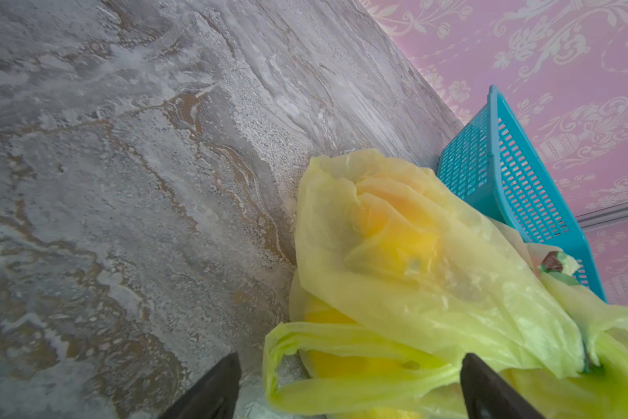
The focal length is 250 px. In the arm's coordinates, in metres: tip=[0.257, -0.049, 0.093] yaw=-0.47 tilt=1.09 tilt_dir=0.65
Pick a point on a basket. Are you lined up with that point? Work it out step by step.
Basket: at (500, 178)
Spot straight below the gripper: (271, 366)
Offset right in the image ~ 0.153 m
Offset up in the image ~ 0.135 m
Image right, in the arm's axes = (cos(yaw), sin(yaw)) = (cos(-0.47), sin(-0.47)) = (0.892, -0.453)
Image up, in the arm's axes = (-sin(yaw), cos(yaw)) = (0.453, 0.892)
Move = offset right * image right + offset up * image up = 0.153 * (0.892, -0.453) + 0.135 * (0.453, 0.892) = (0.198, 0.051) m
New position = tip + move = (0.257, -0.049) + (0.198, 0.051) = (0.455, 0.002) m
Distance to move = sqrt(0.198**2 + 0.051**2) = 0.204 m
Lined up (within 0.02 m)? 0.204 >= 0.02, so no
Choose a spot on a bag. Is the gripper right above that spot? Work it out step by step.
Bag: at (414, 287)
Spot straight below the gripper: (271, 366)
Offset right in the image ~ 0.032 m
Offset up in the image ~ 0.031 m
Image right, in the arm's axes = (cos(yaw), sin(yaw)) = (cos(-0.47), sin(-0.47)) = (0.892, -0.453)
Image up, in the arm's axes = (-sin(yaw), cos(yaw)) = (0.453, 0.892)
Move = offset right * image right + offset up * image up = 0.032 * (0.892, -0.453) + 0.031 * (0.453, 0.892) = (0.043, 0.013) m
New position = tip + move = (0.257, -0.049) + (0.043, 0.013) = (0.300, -0.036) m
Distance to move = sqrt(0.043**2 + 0.013**2) = 0.045 m
Lined up (within 0.02 m)? 0.045 >= 0.02, so no
